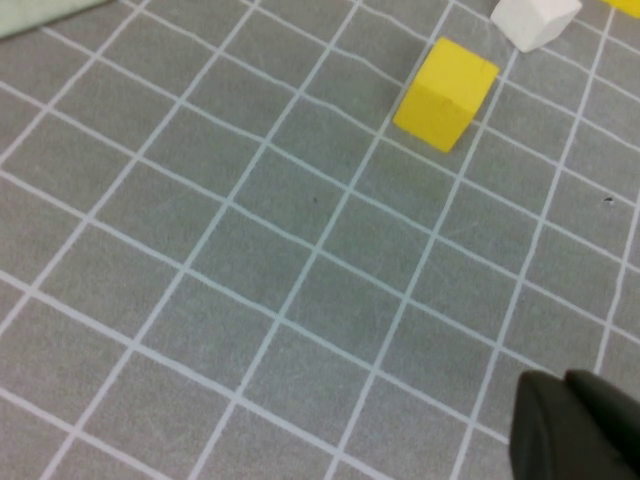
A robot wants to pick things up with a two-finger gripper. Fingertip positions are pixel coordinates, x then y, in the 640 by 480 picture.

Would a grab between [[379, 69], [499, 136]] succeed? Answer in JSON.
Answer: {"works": true}

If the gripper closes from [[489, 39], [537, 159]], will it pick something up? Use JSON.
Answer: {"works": false, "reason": "misses"}

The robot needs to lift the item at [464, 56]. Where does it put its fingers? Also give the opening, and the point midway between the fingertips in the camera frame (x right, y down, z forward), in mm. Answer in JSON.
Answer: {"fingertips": [[390, 80], [483, 132]], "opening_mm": 58, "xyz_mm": [65, -81, 334]}

